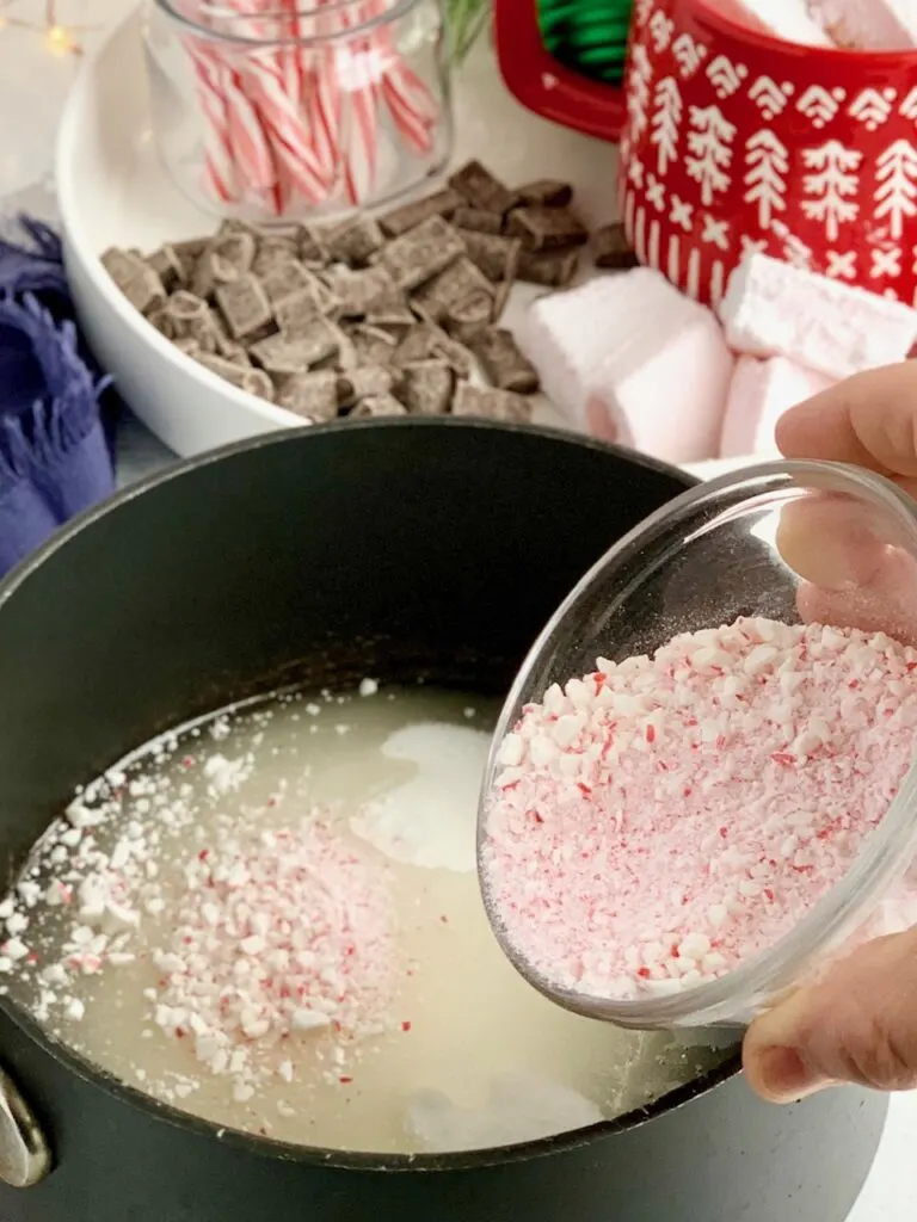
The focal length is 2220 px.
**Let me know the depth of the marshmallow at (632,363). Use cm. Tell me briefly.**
I'd say 75.2 cm.

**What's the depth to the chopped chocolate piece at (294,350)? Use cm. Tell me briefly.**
Its depth is about 76.7 cm.

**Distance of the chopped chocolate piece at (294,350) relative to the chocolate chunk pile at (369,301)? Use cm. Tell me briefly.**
Around 4.7 cm.

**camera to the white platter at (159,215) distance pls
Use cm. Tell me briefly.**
Around 84.7 cm.

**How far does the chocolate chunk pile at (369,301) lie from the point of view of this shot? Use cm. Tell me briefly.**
I'd estimate 80.1 cm.

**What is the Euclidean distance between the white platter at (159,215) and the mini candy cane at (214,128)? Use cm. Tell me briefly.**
Best guess: 5.0 cm.

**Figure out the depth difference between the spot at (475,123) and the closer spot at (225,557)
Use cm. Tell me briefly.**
It's 19.0 cm farther away.

